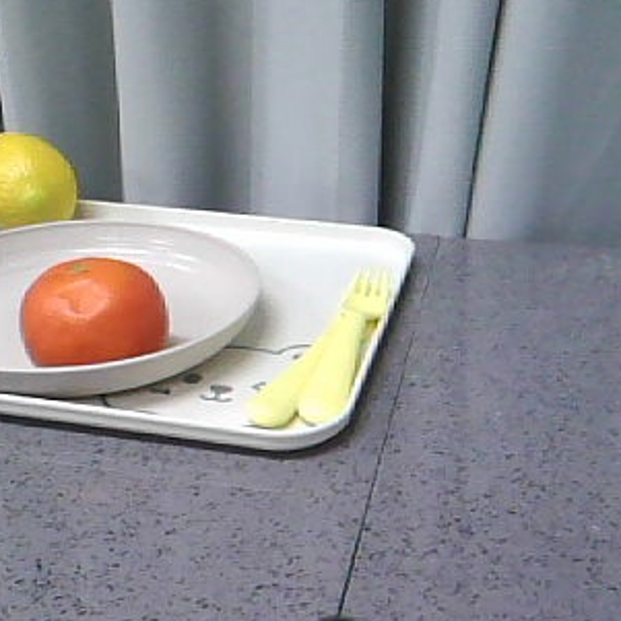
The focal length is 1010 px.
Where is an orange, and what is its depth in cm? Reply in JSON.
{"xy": [91, 312], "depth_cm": 47.1}
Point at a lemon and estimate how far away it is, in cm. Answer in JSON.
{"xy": [19, 174], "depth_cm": 64.1}
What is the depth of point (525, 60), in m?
0.64
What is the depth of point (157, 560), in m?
0.40
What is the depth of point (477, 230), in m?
0.70
